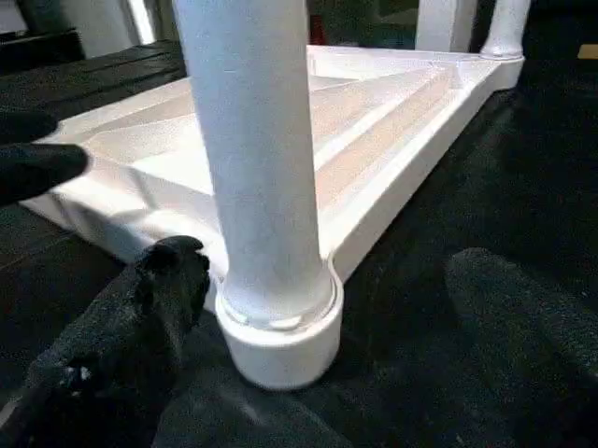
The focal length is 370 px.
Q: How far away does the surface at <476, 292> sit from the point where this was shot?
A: about 7.8 centimeters
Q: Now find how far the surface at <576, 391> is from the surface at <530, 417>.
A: about 1.0 centimeters
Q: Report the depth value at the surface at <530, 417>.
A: about 6.5 centimeters
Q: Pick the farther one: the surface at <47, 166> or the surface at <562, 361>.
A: the surface at <47, 166>
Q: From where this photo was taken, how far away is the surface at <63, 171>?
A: about 16.9 centimeters
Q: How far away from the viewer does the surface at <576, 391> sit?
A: about 5.8 centimeters
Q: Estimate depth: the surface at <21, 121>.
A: about 19.8 centimeters
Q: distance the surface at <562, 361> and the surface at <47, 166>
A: about 19.3 centimeters
